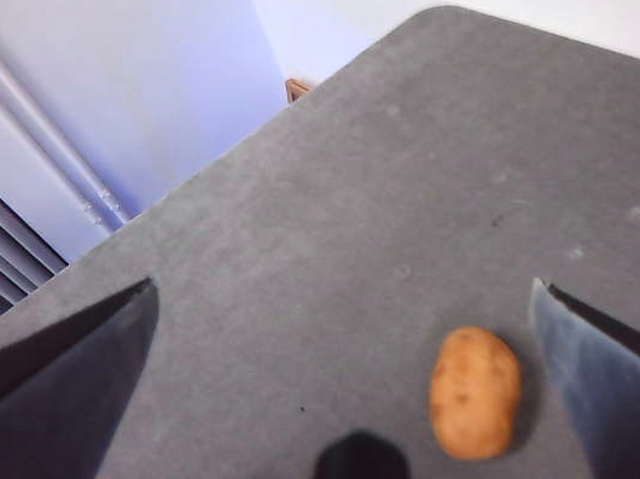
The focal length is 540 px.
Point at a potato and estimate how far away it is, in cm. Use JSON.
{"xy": [475, 379], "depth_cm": 37.8}
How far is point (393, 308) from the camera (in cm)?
49.3
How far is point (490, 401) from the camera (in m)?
0.370
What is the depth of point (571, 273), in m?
0.472
